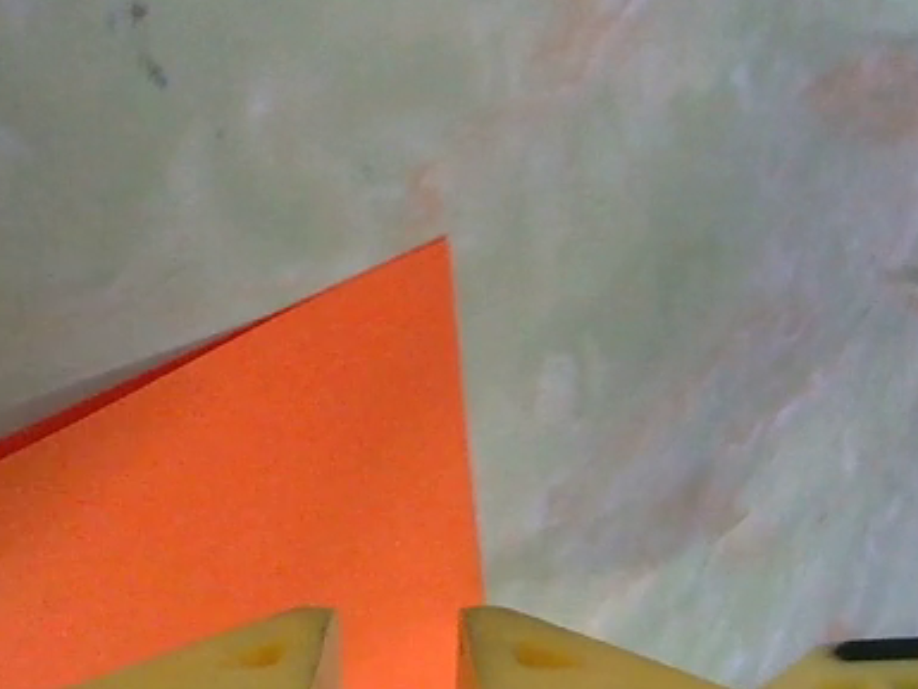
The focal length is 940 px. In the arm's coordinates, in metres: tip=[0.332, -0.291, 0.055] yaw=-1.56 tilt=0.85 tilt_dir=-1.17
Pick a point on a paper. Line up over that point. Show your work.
Paper: at (196, 494)
Going straight down, the gripper lands at: (171, 479)
Error right in the picture ≈ 0.004 m
Error up in the picture ≈ -0.004 m
Picture right, in the arm's axes = (cos(yaw), sin(yaw)) = (cos(-1.56), sin(-1.56)) = (0.011, -1.000)
Picture up, in the arm's axes = (-sin(yaw), cos(yaw)) = (1.000, 0.011)
Move = error right × picture right + error up × picture up = 0.004 × (0.011, -1.000) + (-0.004) × (1.000, 0.011) = (-0.004, -0.004) m
New position = tip + move = (0.332, -0.291) + (-0.004, -0.004) = (0.328, -0.295) m
Length of the move = √((-0.004)² + (-0.004)²) = 0.006 m
Lined up to begin with (within 0.02 m)? 0.006 < 0.02, so yes
